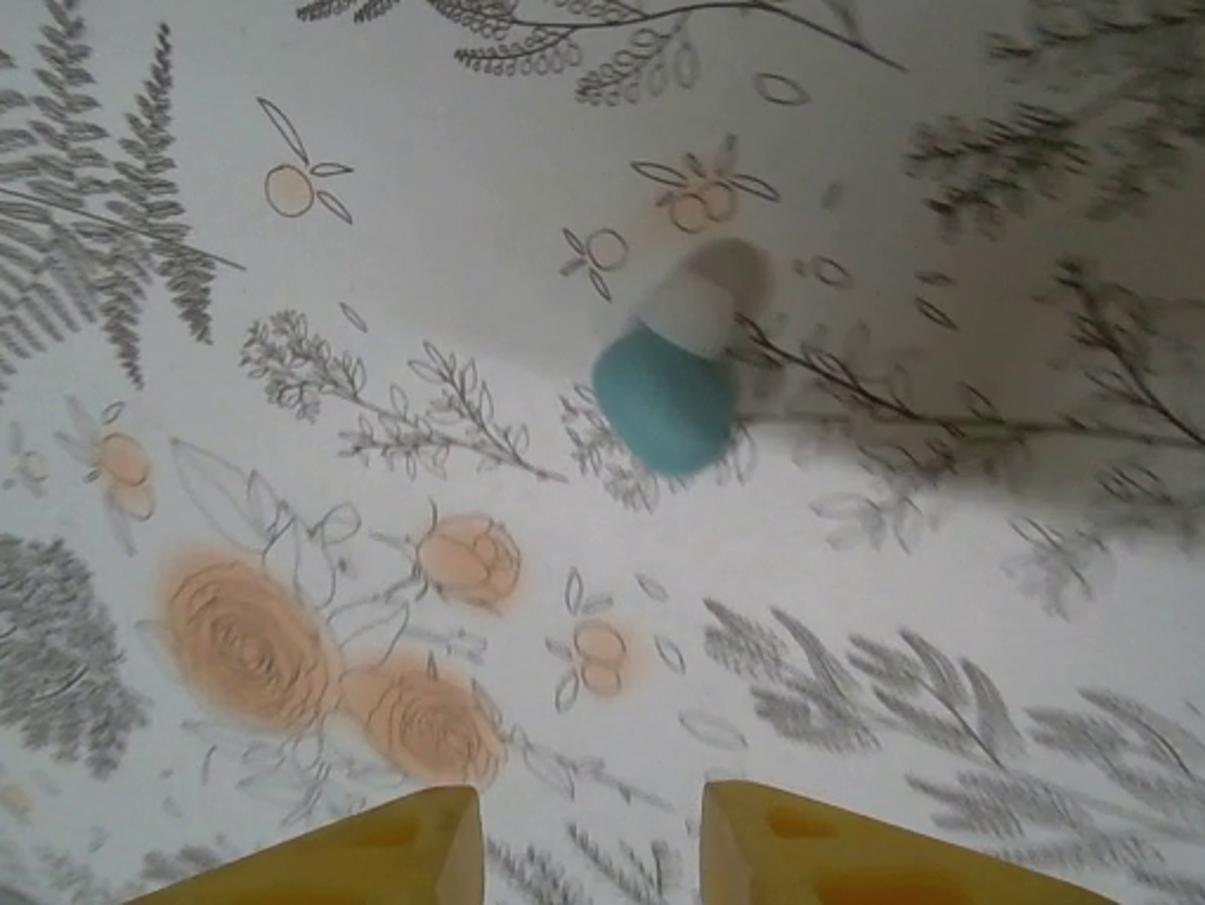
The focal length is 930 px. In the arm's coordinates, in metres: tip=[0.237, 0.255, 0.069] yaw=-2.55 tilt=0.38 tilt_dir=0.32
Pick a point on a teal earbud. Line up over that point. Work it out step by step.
Teal earbud: at (665, 393)
Going straight down, the gripper lands at: (715, 590)
Error right in the picture ≈ -0.006 m
Error up in the picture ≈ 0.034 m
Picture right, in the arm's axes = (cos(yaw), sin(yaw)) = (cos(-2.55), sin(-2.55)) = (-0.830, -0.558)
Picture up, in the arm's axes = (-sin(yaw), cos(yaw)) = (0.558, -0.830)
Move = error right × picture right + error up × picture up = -0.006 × (-0.830, -0.558) + 0.034 × (0.558, -0.830) = (0.024, -0.025) m
Goal = tip + move = (0.237, 0.255) + (0.024, -0.025) = (0.261, 0.230) m
Length of the move = √(0.024² + (-0.025)²) = 0.035 m
Lined up already (within 0.02 m)? 0.035 ≥ 0.02, so no
